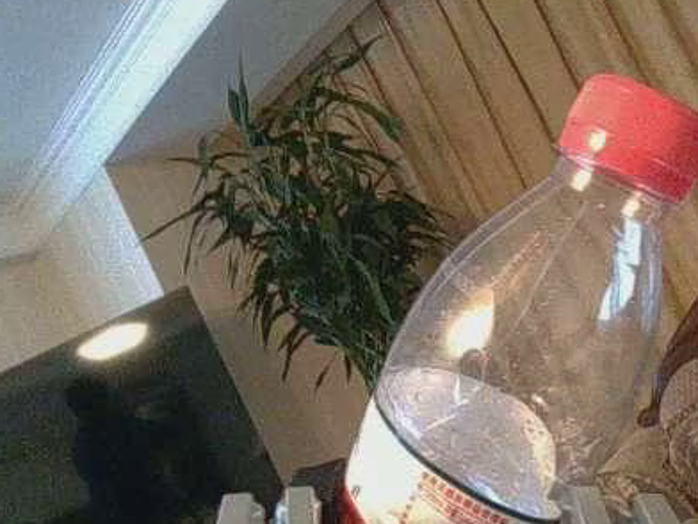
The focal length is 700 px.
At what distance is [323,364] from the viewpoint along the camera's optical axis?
3.174m

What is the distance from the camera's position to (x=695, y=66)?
2.090m

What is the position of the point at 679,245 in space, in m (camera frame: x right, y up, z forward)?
(1.075, 0.056, 2.204)

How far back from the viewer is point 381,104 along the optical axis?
2909 mm

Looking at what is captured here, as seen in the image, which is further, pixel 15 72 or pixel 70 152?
pixel 70 152

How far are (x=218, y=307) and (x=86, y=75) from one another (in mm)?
1010

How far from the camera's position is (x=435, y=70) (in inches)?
107.18

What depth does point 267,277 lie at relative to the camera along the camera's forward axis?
2330 mm

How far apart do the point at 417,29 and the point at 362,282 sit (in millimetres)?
1106

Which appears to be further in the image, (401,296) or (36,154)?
(36,154)

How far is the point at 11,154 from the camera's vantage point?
9.795 ft

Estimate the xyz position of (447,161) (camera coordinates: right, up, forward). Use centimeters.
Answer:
(39.3, 39.1, 276.2)

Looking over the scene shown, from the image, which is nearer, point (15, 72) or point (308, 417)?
point (15, 72)

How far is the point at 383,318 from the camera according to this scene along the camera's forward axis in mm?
2249

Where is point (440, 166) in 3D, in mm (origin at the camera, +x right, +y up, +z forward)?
(369, 375, 2794)

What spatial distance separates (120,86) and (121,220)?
523mm

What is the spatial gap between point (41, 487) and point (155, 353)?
0.579 metres

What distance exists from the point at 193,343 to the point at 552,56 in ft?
5.287

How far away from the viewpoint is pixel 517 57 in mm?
2485

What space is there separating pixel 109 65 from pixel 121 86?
0.082 m

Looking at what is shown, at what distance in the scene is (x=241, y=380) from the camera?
288.7 cm
